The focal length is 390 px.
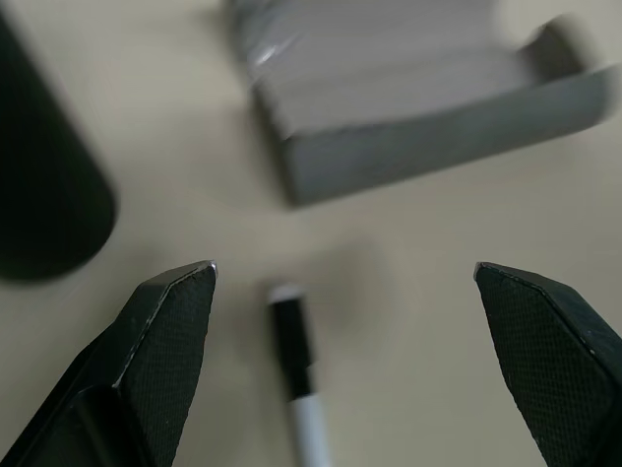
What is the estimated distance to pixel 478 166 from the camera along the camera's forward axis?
17.9 cm

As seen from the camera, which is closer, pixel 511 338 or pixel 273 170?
pixel 511 338

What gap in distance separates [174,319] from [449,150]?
0.123m

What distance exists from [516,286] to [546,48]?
17.2 cm

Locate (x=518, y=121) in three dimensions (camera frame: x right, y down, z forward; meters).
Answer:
(0.085, -0.046, 0.158)

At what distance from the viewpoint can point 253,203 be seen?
15.8 centimetres

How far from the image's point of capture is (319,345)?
134 millimetres

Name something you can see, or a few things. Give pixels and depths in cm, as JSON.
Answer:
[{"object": "marker", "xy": [295, 372], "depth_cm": 12.6}]

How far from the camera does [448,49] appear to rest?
0.685ft

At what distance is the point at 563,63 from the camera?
0.188 m

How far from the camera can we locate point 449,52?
8.18 inches

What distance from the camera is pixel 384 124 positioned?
0.146 metres

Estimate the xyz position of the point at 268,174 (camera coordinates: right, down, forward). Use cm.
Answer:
(-1.8, -2.5, 16.5)

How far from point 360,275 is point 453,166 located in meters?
0.072

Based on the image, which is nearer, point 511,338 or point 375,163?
point 511,338

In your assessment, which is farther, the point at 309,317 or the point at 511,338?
the point at 309,317

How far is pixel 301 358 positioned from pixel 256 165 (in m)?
0.083

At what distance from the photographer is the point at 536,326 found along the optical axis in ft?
0.243
